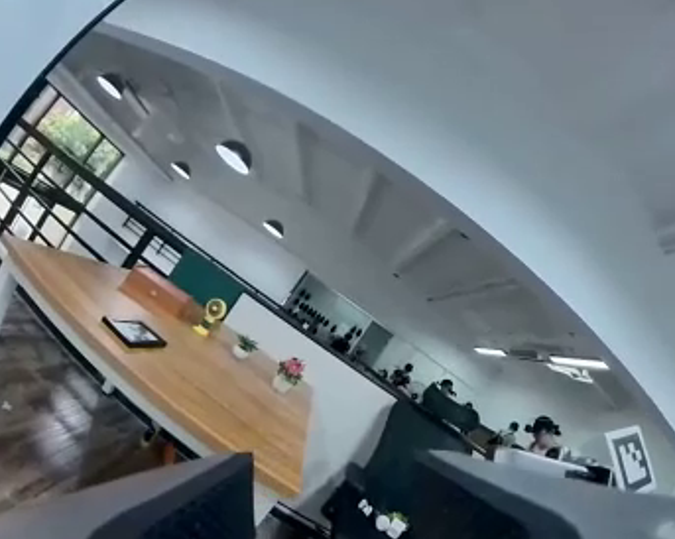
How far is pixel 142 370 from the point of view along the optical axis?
538 millimetres

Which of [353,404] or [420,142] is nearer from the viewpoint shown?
[353,404]

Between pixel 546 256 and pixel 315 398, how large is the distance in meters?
1.736

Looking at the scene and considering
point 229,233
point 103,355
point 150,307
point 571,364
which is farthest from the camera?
point 229,233

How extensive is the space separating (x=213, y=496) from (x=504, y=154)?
236.4 centimetres

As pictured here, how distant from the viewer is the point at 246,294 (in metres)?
1.536

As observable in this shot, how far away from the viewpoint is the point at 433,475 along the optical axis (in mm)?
88

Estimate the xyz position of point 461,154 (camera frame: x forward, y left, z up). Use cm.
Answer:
(187.1, -81.8, 78.0)

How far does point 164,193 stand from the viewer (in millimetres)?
6530

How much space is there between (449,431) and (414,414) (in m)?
0.227

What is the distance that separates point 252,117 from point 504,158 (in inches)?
157.98

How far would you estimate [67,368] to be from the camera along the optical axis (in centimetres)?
130.8

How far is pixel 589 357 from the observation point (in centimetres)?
341.4

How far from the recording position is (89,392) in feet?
4.186

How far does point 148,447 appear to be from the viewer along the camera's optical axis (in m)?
1.202

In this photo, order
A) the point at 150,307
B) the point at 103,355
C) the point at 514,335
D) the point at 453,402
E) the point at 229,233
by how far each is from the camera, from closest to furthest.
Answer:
the point at 103,355, the point at 150,307, the point at 453,402, the point at 514,335, the point at 229,233

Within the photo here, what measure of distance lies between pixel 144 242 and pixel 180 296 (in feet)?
2.944

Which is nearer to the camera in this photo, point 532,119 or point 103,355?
point 103,355

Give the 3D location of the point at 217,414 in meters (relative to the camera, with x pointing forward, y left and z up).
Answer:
(0.589, 0.271, -0.320)

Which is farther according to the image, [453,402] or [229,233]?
[229,233]

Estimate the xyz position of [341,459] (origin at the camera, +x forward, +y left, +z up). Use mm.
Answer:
(1400, -23, -1018)

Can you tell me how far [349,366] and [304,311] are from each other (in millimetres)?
5728

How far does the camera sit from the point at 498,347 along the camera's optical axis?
18.611 feet
